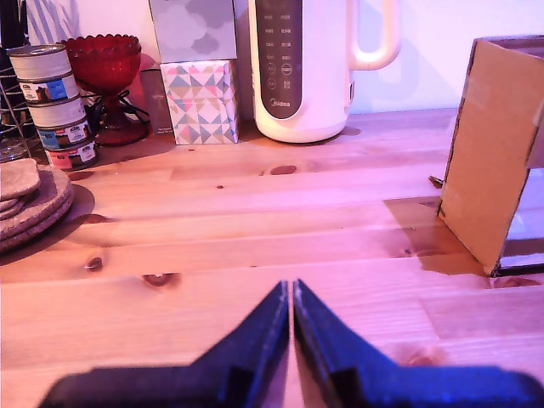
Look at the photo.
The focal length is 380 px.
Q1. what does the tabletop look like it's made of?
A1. it looks like it's made of wood, with knots showing in the planks.

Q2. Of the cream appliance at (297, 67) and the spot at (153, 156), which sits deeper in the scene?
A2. The spot at (153, 156).

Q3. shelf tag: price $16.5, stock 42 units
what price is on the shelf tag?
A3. it's $16.5

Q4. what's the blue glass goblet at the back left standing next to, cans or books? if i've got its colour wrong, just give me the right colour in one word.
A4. red

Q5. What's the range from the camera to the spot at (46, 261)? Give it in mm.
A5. 386 millimetres.

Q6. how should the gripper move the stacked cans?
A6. one at a time, from the top

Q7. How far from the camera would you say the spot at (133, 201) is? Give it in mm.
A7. 475 millimetres.

